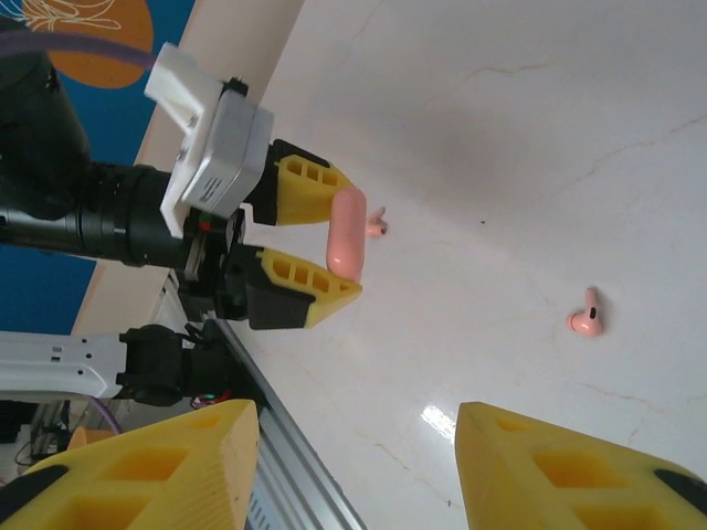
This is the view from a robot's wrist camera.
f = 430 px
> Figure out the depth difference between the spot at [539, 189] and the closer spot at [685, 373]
9 cm
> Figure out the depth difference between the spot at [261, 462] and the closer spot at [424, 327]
13 cm
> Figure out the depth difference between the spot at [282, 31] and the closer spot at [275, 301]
52 cm
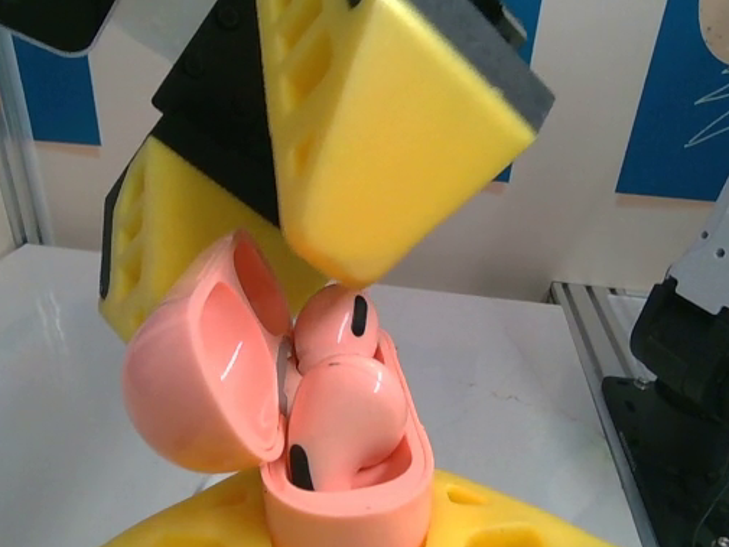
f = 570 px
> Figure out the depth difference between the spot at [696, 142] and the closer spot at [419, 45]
57 cm
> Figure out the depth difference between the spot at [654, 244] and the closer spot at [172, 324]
65 cm
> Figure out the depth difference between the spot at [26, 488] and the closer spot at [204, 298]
33 cm
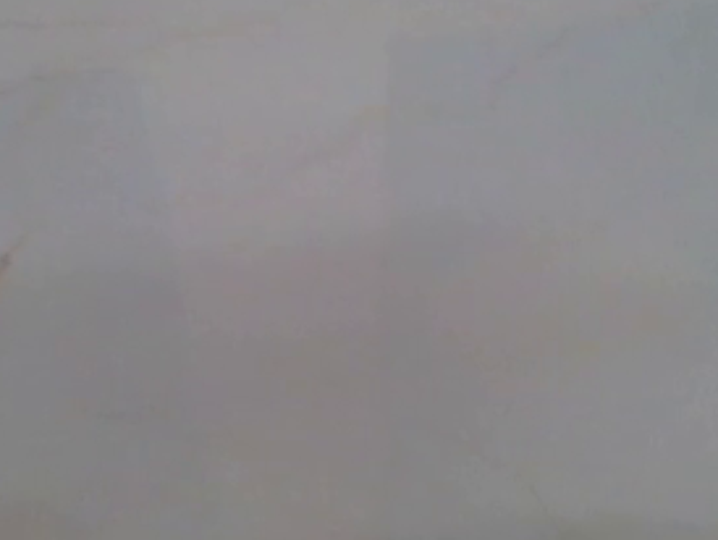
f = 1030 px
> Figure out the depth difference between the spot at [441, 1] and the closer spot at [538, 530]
12 cm
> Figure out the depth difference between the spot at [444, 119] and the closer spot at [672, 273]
4 cm
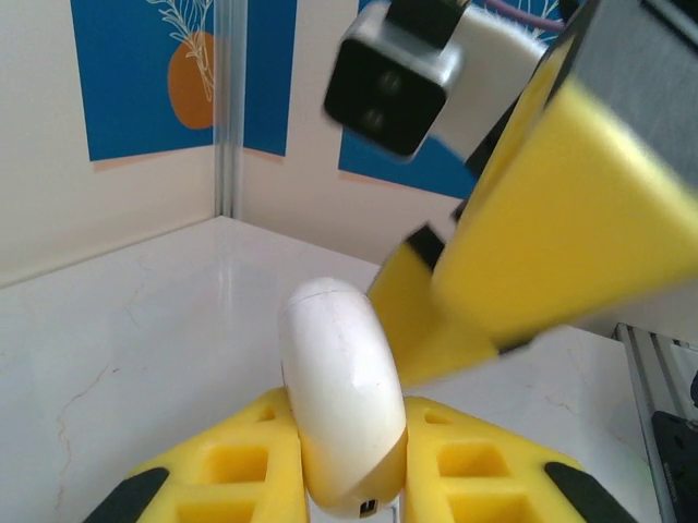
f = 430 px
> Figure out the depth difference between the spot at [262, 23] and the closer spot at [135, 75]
11 cm
